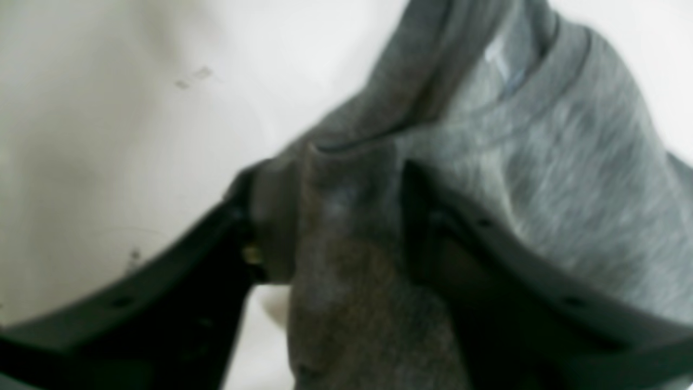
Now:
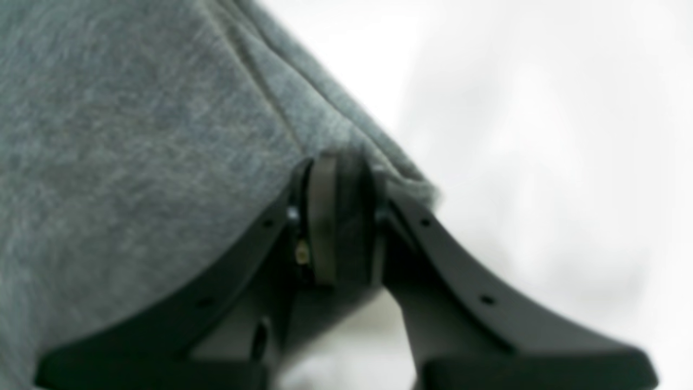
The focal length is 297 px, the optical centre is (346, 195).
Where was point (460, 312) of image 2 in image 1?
on the gripper
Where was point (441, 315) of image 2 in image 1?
on the gripper
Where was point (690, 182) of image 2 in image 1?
out of view
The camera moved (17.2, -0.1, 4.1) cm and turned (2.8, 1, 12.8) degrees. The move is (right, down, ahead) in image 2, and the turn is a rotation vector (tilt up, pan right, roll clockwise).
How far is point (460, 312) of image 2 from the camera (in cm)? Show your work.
In image 1: it moves with the camera, so can't triangulate
Depth by eye ≈ 5.7 cm
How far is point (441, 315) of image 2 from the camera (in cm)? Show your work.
In image 1: it moves with the camera, so can't triangulate
Depth by eye ≈ 6.5 cm
